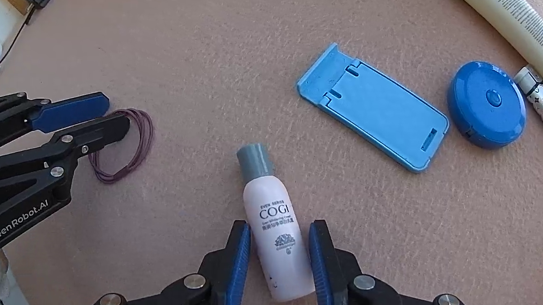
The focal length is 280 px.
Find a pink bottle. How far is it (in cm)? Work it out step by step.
Pixel: (277, 232)
Edge pixels: (251, 228), (295, 214)
Apparent size = sqrt((295 - 251)^2 + (228 - 214)^2) = 46 px
Physical size ≈ 2.0 cm
Depth = focal length * physical size / apparent size = 280 * 2.0 / 46 = 12.2 cm
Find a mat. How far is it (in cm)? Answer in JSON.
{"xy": [186, 45], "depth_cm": 17.7}
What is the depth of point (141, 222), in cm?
14.5
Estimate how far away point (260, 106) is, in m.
0.152
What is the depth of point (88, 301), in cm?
13.5
